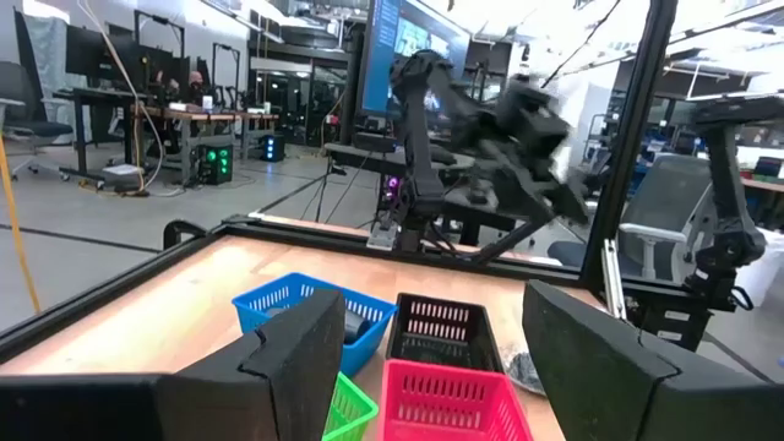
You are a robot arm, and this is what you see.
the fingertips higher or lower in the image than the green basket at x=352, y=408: higher
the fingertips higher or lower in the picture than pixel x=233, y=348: higher
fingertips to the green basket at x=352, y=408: left by 45 millimetres, down by 188 millimetres and forward by 147 millimetres
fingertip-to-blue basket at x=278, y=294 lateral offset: left by 157 millimetres
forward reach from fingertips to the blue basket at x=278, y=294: 338 millimetres
